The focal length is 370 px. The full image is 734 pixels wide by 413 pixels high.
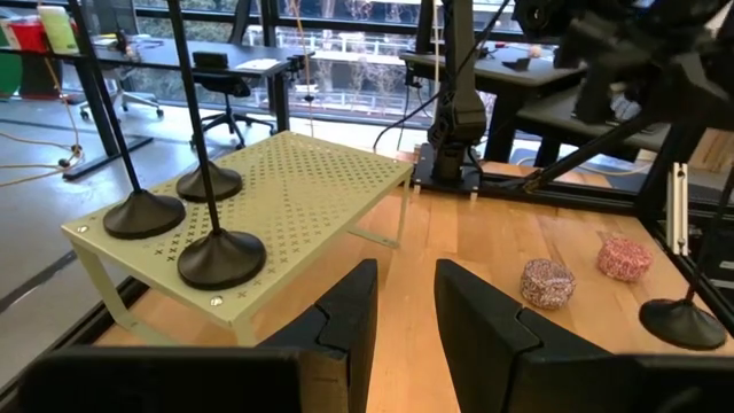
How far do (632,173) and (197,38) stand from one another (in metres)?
3.713

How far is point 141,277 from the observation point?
30.1cm

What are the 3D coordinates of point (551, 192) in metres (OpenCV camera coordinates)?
(0.350, -0.035, 0.717)

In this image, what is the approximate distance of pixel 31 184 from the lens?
236.5cm

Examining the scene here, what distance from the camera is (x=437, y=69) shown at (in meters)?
0.983

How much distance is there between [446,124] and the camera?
2.158 ft

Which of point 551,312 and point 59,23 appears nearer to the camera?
point 551,312

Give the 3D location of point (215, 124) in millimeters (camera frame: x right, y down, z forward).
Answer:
(-1330, -735, 3165)

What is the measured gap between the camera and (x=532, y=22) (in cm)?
45.1

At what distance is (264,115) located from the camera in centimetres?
339.2

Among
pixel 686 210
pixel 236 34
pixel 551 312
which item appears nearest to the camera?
pixel 551 312

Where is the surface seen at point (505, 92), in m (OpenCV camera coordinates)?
(0.373, -0.326, 1.023)

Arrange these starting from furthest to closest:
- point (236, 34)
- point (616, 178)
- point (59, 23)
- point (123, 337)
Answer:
point (236, 34)
point (59, 23)
point (616, 178)
point (123, 337)

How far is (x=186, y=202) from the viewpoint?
0.388m

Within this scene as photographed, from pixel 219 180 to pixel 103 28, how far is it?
3928 mm

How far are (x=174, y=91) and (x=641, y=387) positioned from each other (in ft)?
13.846

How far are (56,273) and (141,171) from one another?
108.6cm

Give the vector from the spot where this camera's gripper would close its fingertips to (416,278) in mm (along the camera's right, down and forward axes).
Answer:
(54, 75, 404)

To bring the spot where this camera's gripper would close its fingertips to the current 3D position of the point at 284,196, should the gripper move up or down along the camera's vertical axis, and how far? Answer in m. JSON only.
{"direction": "up", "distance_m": 0.034}

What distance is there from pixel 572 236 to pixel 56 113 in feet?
14.642

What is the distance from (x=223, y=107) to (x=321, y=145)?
3.215 m

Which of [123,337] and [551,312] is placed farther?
[551,312]

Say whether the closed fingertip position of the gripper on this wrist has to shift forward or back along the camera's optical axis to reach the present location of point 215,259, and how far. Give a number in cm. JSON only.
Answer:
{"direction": "forward", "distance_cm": 17.8}

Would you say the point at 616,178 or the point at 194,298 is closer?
the point at 194,298

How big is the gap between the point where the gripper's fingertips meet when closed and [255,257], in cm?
22.0

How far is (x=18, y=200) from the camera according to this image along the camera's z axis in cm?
220.3

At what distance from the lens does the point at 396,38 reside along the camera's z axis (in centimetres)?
321.3
